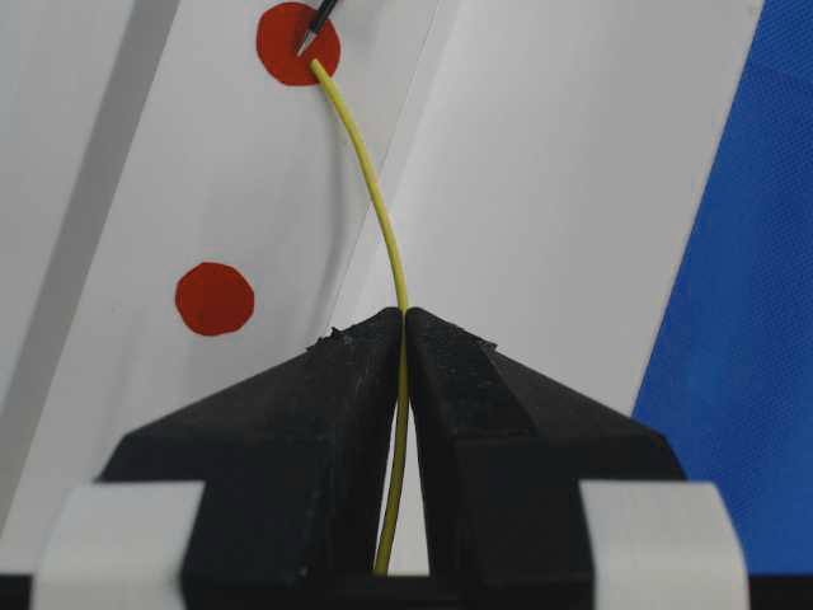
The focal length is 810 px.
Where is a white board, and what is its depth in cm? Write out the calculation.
Position in the image: (546, 165)
Opposite edges: (424, 119), (695, 208)
Span in the image = √((695 - 424)² + (208 - 119)²) = 285 px
Physical span ≈ 7.7 cm
Distance from the camera = focal length × physical span / span in the image = 810 × 7.7 / 285 = 21.9 cm
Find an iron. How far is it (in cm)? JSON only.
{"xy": [314, 27], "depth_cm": 17.0}
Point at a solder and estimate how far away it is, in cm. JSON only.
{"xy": [369, 178], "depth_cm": 17.8}
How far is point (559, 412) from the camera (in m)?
0.09
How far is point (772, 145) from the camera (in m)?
0.22
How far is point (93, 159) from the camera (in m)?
0.19
